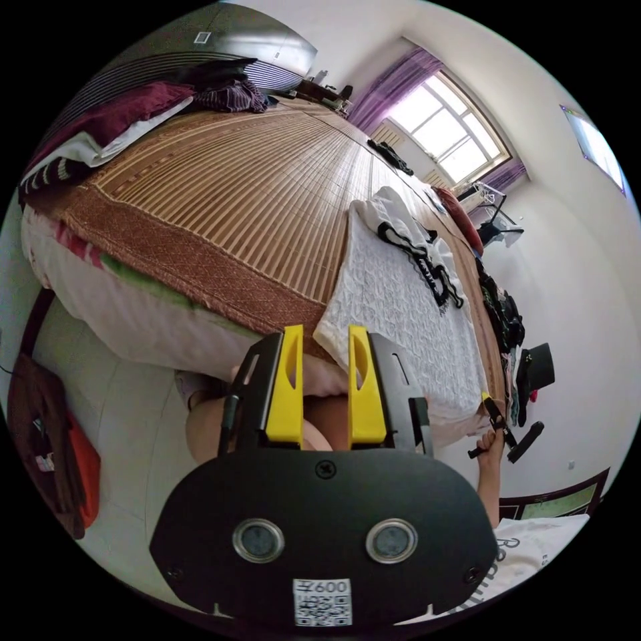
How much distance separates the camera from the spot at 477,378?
544 millimeters

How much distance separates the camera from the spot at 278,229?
277 millimeters

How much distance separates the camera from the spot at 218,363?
226 millimeters

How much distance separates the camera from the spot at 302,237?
300 millimeters

